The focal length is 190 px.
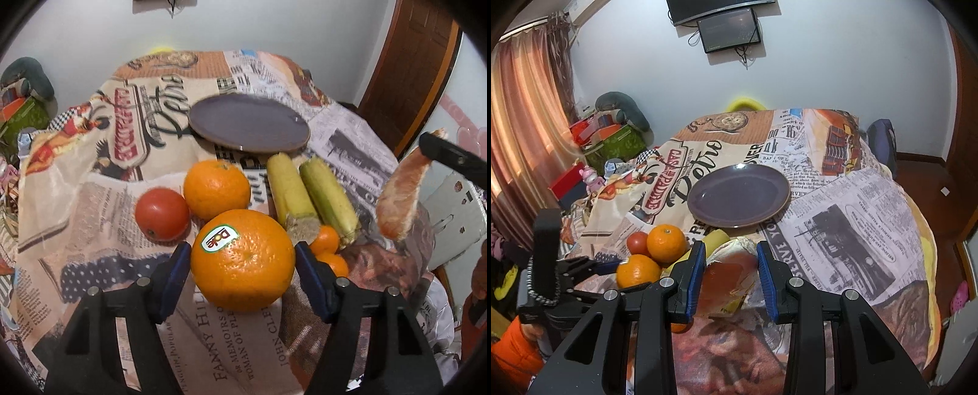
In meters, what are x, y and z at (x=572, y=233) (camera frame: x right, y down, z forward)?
(-0.590, 0.123, 0.523)

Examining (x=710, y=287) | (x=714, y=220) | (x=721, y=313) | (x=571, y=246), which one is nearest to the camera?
(x=710, y=287)

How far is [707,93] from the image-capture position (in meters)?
1.268

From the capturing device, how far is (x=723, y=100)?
1.287 meters

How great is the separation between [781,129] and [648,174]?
1.338 feet

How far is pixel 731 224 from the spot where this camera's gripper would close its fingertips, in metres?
0.165

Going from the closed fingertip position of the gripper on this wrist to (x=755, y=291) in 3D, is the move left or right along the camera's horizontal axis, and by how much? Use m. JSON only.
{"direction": "right", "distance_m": 0.032}

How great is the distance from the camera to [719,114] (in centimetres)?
68.2

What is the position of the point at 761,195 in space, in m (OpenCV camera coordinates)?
(0.061, -0.011, 0.352)

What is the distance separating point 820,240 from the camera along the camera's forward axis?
0.254 m

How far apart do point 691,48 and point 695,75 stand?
226 millimetres

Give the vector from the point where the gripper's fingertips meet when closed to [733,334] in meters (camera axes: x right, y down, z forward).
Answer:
(0.004, 0.114, 0.044)

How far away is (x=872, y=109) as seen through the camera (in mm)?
1000

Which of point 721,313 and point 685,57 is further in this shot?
point 685,57

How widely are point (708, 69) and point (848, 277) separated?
145.4cm

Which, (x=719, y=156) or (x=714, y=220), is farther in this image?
(x=719, y=156)

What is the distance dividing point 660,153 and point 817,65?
3.948 feet

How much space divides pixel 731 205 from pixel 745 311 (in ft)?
0.643

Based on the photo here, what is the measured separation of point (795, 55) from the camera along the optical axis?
3.059 ft

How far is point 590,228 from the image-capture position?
15.90 inches

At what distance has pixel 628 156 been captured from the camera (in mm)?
1439

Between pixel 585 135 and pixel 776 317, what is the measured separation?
5.951 ft

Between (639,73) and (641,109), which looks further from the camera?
(641,109)

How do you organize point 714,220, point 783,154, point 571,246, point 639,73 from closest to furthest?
point 714,220 → point 783,154 → point 571,246 → point 639,73

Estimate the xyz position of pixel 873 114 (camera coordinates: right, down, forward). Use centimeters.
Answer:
(113.1, -67.3, 102.7)

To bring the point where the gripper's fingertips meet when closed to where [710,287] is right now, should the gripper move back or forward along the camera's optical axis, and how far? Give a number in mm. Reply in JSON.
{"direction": "back", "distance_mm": 20}

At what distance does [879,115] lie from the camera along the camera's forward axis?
101.0 centimetres
